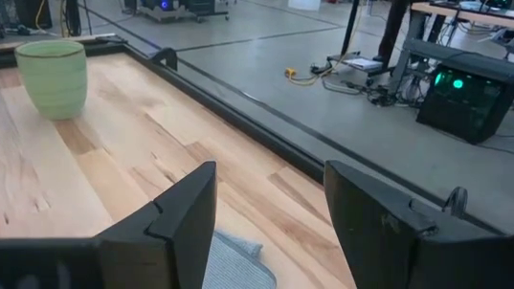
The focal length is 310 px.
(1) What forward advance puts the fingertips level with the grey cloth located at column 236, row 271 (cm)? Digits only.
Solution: 10.2
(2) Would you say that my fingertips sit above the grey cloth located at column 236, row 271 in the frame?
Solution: yes
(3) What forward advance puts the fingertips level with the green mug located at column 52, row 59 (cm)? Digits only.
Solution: 32.2
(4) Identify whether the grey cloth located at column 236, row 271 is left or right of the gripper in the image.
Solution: left
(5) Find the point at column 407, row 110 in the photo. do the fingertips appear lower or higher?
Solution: lower
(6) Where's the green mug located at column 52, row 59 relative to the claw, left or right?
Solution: left
